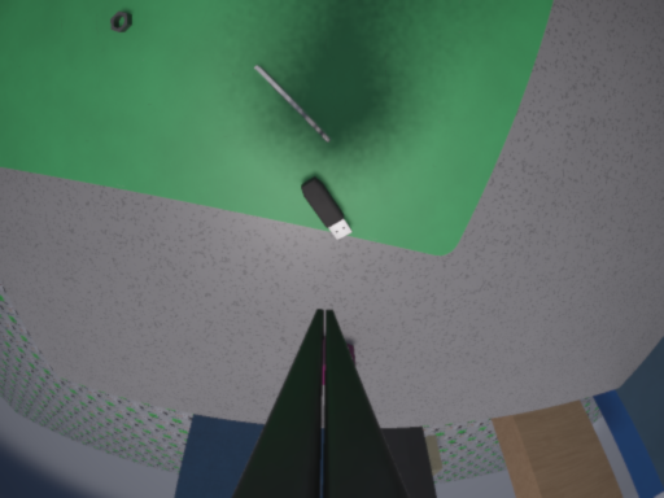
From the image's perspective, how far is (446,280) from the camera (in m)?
0.25

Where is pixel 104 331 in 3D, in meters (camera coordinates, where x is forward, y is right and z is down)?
(0.283, -0.252, 0.091)

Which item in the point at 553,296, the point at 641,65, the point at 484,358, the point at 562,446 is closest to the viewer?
the point at 641,65

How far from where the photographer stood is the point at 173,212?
0.21 meters

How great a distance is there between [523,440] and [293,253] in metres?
1.84

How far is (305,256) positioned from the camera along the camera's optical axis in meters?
0.23

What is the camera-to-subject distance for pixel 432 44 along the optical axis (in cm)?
15.3

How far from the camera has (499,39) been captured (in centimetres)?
14.8

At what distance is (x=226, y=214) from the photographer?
8.42 inches

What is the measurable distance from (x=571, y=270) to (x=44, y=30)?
0.49m

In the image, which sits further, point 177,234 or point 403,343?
point 403,343

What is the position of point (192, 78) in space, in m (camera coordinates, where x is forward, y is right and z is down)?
(0.160, -0.084, -0.102)

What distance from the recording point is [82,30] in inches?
5.09

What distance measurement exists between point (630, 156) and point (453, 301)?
0.22 meters

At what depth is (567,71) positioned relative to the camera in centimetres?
15.6

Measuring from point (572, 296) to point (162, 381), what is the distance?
0.48 meters
